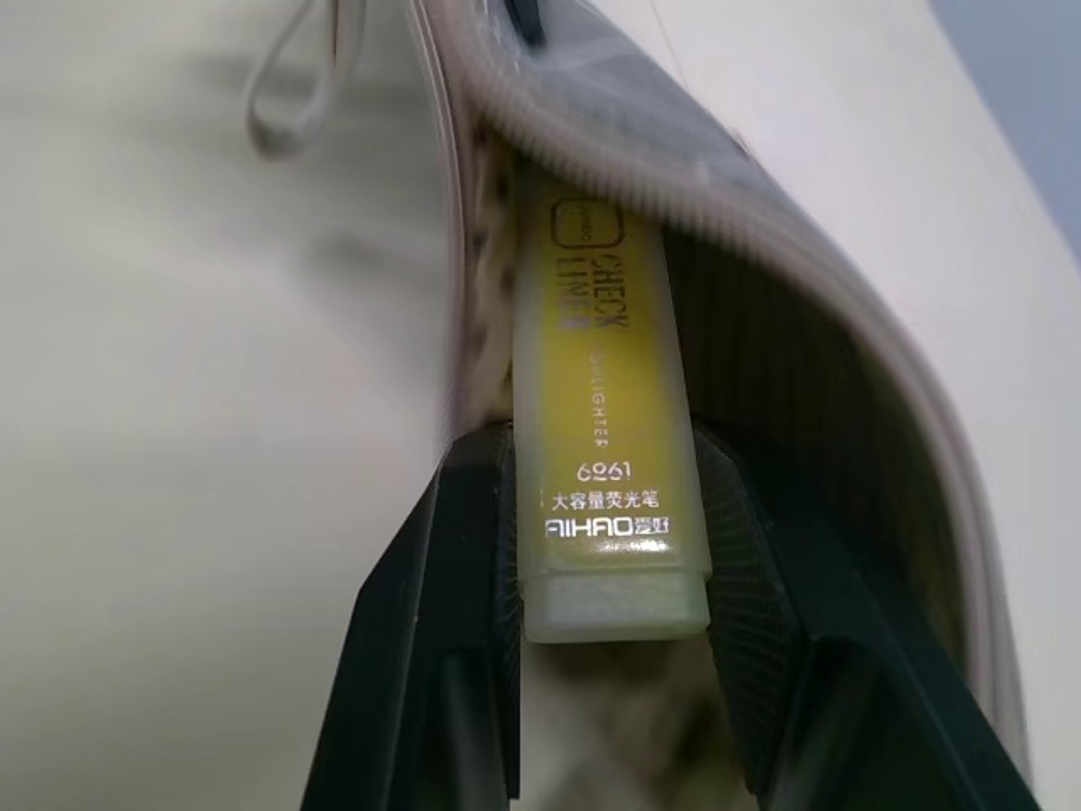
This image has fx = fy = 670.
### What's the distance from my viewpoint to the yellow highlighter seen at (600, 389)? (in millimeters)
Around 88 mm.

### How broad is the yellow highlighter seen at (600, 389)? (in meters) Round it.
Around 0.02 m.

